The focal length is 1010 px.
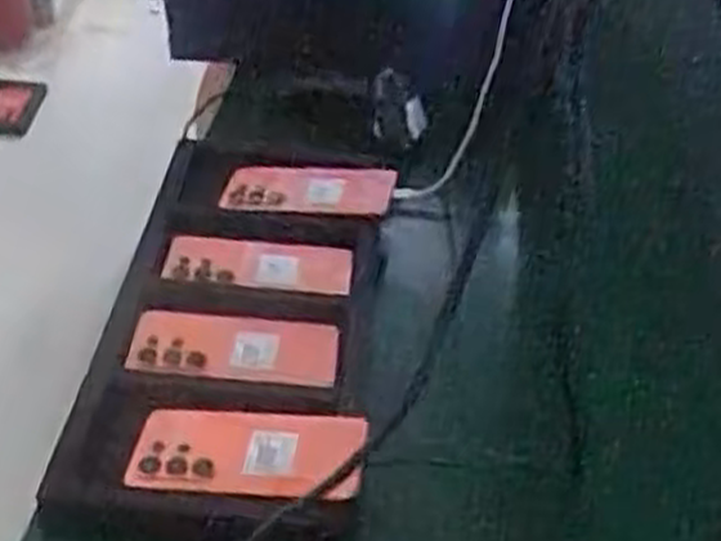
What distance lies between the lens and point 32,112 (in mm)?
2338

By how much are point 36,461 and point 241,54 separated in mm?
935

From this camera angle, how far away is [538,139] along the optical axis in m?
0.899

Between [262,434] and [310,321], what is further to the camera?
[310,321]

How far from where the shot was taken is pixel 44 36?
2569mm

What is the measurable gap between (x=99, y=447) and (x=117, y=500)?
0.156 feet

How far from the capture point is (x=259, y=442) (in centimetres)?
73.7

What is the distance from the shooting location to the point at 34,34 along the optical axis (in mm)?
2547

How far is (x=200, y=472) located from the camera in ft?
2.385

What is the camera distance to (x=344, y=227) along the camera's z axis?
3.254 ft

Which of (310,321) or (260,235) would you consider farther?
(260,235)

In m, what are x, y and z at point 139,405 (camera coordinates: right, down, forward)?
(-0.170, 0.103, 0.779)

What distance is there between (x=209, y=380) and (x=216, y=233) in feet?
0.676

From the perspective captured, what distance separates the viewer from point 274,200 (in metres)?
0.984

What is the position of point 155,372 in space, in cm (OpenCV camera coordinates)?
(-16.2, 8.1, 80.0)

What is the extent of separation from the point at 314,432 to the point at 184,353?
142mm

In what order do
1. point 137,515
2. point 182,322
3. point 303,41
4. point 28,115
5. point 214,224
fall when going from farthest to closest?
1. point 28,115
2. point 303,41
3. point 214,224
4. point 182,322
5. point 137,515

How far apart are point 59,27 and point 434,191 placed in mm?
1924

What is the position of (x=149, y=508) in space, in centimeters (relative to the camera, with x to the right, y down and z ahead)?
(-14.9, 16.8, 71.3)

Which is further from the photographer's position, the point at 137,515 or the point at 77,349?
the point at 77,349

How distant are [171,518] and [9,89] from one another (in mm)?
1968

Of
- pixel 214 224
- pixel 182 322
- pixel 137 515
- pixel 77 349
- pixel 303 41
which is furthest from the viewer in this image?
pixel 77 349

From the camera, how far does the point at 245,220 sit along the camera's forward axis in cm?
97.3
